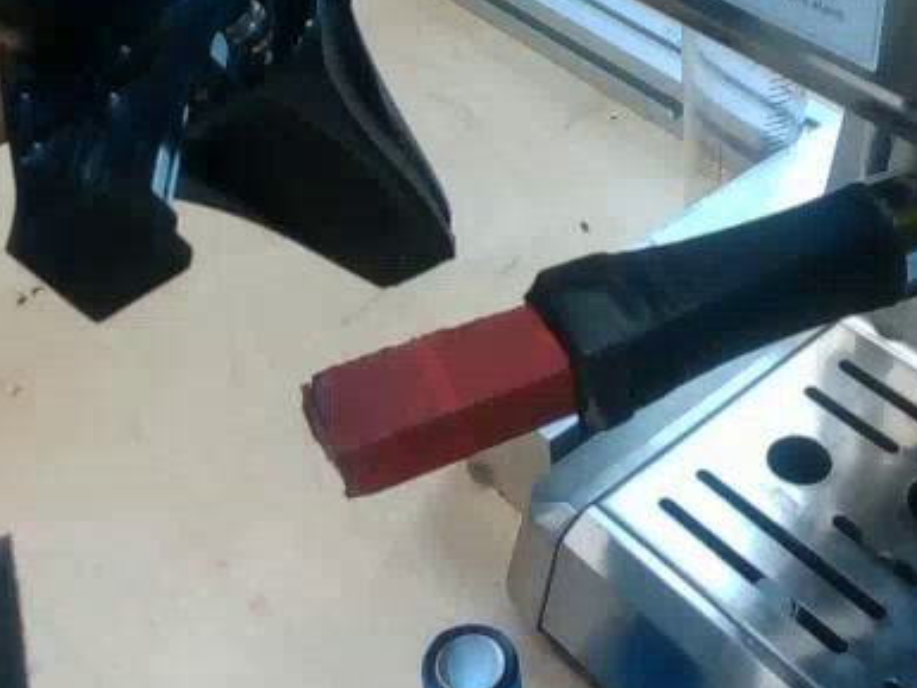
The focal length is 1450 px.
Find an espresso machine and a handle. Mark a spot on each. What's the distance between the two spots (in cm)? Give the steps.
Espresso machine: at (891, 574), depth: about 39.4 cm
Handle: at (649, 320), depth: about 27.4 cm
Difference across the image: about 10.7 cm
Depth difference = 39.4 - 27.4 = 12.0 cm
Total distance = sqrt(difference across the image^2 + depth difference^2) = sqrt(10.7^2 + 12.0^2) = 16.1 cm
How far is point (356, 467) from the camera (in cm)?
26.4
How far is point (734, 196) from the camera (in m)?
0.523
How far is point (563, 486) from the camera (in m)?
0.426
